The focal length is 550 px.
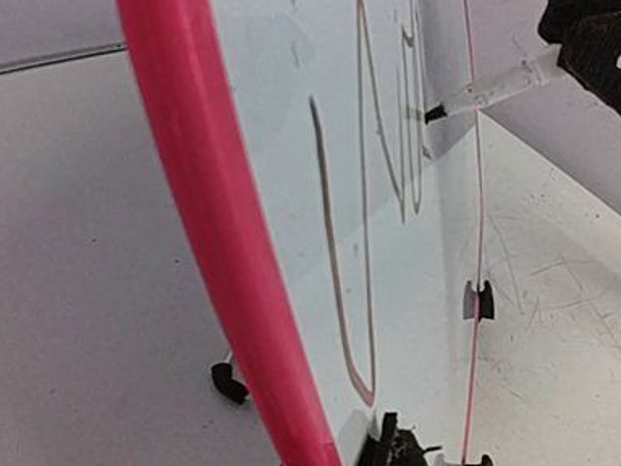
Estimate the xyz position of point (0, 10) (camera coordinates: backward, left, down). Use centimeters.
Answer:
(-40.5, 27.7, -18.5)

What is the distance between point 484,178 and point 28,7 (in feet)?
1.708

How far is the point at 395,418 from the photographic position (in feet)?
0.311

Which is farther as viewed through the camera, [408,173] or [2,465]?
[2,465]

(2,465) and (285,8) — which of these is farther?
(2,465)

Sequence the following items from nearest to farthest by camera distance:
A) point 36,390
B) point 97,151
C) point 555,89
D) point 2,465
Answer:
point 2,465 < point 36,390 < point 97,151 < point 555,89

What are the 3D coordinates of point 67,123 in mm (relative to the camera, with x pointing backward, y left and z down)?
(-400, 193, -81)

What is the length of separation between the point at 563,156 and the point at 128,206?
66.6cm

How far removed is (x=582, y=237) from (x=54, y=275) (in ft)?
1.900

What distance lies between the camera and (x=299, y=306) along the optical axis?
6.6 centimetres

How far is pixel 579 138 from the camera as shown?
0.755m

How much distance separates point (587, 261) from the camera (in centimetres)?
57.6

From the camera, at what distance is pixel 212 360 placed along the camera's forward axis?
310 millimetres

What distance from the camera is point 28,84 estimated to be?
16.22 inches

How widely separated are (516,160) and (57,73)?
574 mm

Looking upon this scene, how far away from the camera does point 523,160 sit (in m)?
0.717

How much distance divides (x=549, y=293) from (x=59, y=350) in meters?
0.426

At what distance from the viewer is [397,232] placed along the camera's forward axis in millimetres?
126

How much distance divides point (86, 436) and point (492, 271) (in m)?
0.372

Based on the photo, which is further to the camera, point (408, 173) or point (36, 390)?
point (36, 390)

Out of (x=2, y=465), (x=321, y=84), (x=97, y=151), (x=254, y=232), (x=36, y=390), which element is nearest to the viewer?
(x=254, y=232)

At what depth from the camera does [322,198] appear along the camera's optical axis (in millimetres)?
76

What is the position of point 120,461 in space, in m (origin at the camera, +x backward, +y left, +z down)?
(-0.243, 0.093, 0.112)
